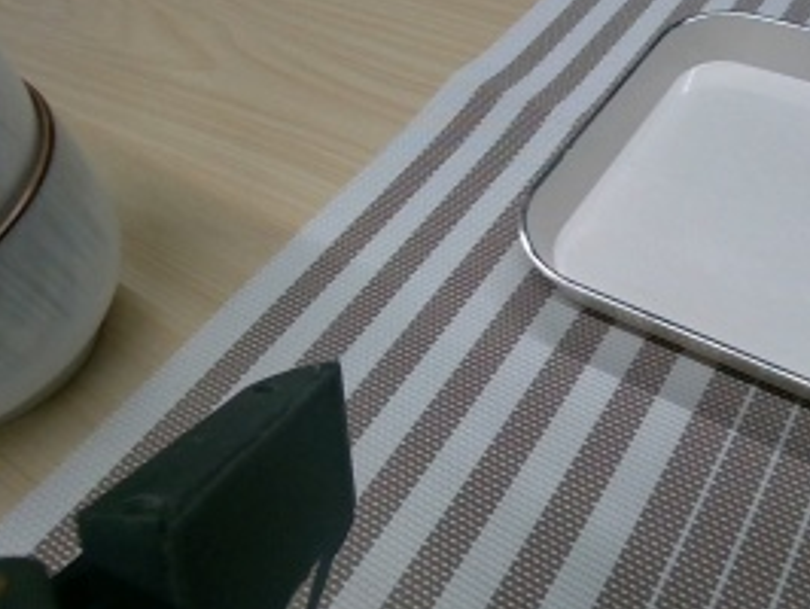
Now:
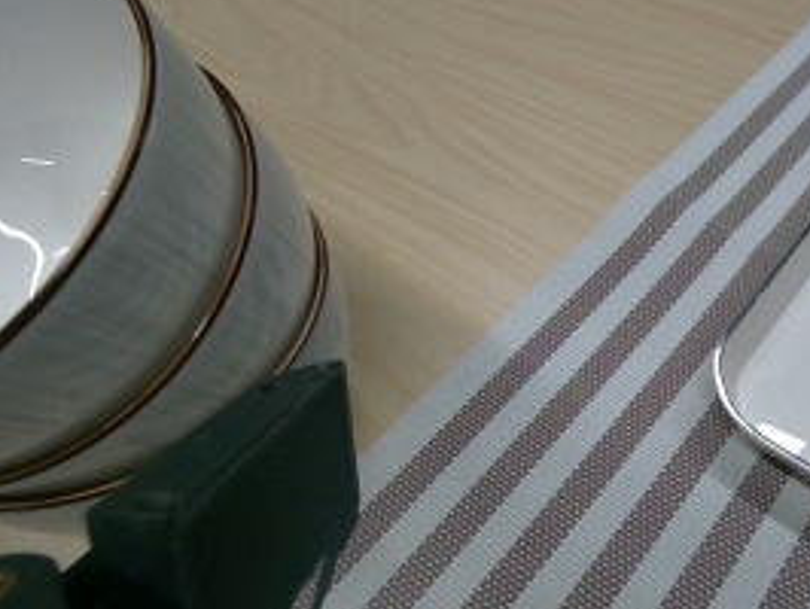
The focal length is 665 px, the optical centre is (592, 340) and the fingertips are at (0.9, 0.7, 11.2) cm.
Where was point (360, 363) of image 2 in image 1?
[162, 281]
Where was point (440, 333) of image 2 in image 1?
[247, 240]
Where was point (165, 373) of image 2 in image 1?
out of view
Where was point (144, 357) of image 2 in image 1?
out of view
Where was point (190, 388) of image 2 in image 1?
out of view
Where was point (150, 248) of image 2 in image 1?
out of view
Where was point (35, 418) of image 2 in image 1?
out of view
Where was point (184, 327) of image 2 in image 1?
out of view
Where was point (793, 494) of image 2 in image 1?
[614, 342]
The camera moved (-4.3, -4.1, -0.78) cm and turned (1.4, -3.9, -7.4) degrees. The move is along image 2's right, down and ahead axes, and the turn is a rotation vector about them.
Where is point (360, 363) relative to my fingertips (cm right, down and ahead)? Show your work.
In image 1: (162, 281)
Lens distortion: small
Corrected for the turn = (162, 281) rotated by (-1.4, 3.9, 7.4) degrees = (234, 250)
Parallax in x = 234 - 360 = -126 px
Pixels from centre = 234 - 592 = -358 px
Depth = (focal length · move right - pixels from centre · move ahead) / parallax = (665 · (-4.3) - (-358) · (-0.78)) / (-126) = (-2859.5 - 279.24) / (-126) = -3138.74 / (-126) = 24.9 cm
Right of the camera = (x - centre x) · depth / focal length = (360 - 592) · 24.9 / 665 = -8.7 cm
Down from the camera = (y - centre y) · depth / focal length = (363 - 340) · 24.9 / 665 = 0.9 cm
From the fingertips = (right, down, depth) - fingertips = (-8.7, 0.9, 24.9) - (0.9, 0.7, 11.2) = (-9.6, 0.2, 13.7) cm
Between the fingers? no
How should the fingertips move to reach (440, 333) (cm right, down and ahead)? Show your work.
In image 1: (247, 240)
Lens distortion: small
Corrected for the turn = (247, 240) rotated by (-1.4, 3.9, 7.4) degrees = (318, 220)
Parallax in x = 318 - 440 = -122 px
Pixels from centre = 318 - 592 = -274 px
Depth = (focal length · move right - pixels from centre · move ahead) / parallax = (665 · (-4.3) - (-274) · (-0.78)) / (-122) = (-2859.5 - 213.72) / (-122) = -3073.22 / (-122) = 25.2 cm
Right of the camera = (x - centre x) · depth / focal length = (440 - 592) · 25.2 / 665 = -5.8 cm
Down from the camera = (y - centre y) · depth / focal length = (333 - 340) · 25.2 / 665 = -0.3 cm
From the fingertips = (right, down, depth) - fingertips = (-5.8, -0.3, 25.2) - (0.9, 0.7, 11.2) = (-6.7, -1.0, 14.0) cm
Between the fingers? no
